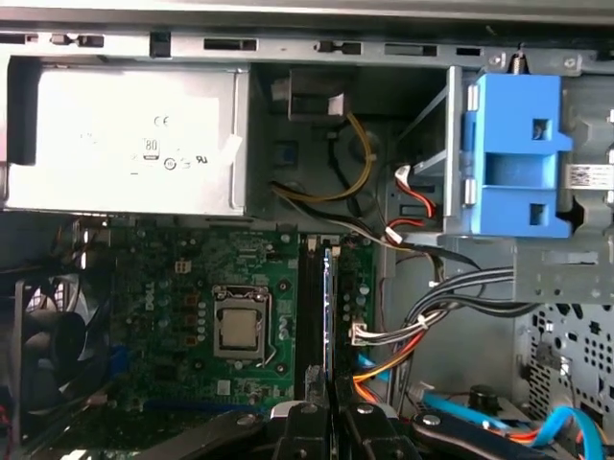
Q: Check whether the distance from the camera to the surface at (593,398) exceeds 0.5 meters.
A: No.
Q: Compare the surface at (212,329) with the surface at (79,384): which one is closer to the camera? Reply in plain English.
A: The surface at (79,384) sits closer.
Q: Looking at this photo, would you say the surface at (487,185) is nearer to the camera than the surface at (340,241)?
A: Yes.
